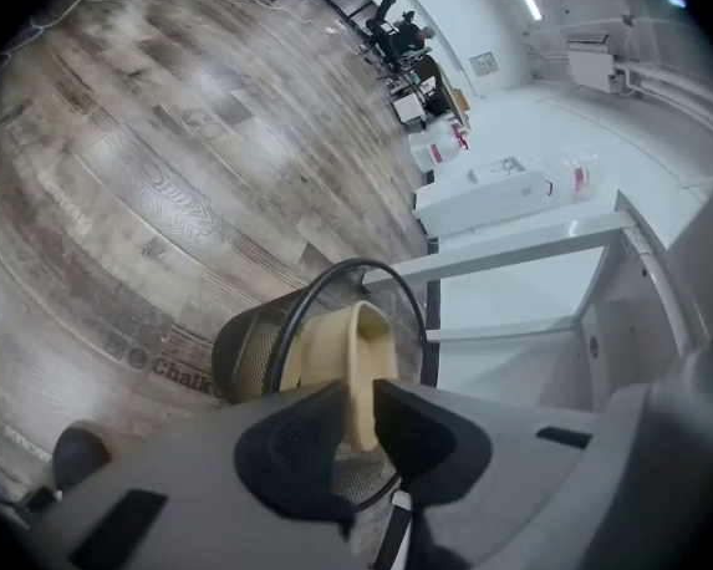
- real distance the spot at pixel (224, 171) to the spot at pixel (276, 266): 247 mm
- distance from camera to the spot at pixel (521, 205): 896 mm
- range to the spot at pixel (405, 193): 1157 mm
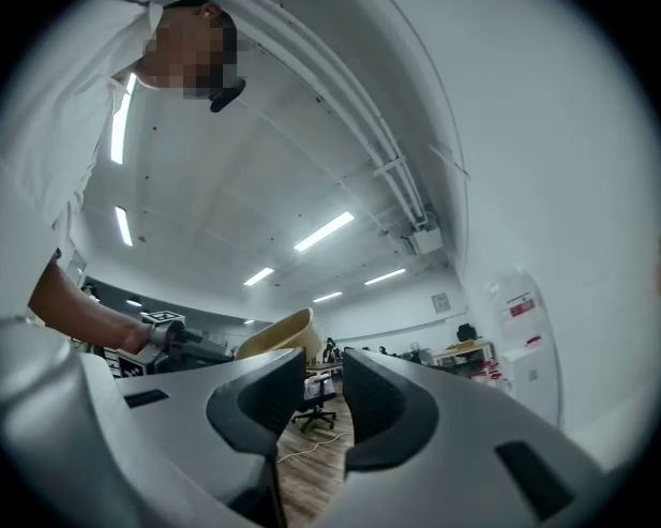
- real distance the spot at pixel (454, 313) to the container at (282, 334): 5527 mm
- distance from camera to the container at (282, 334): 293 mm
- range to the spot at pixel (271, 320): 5328 mm
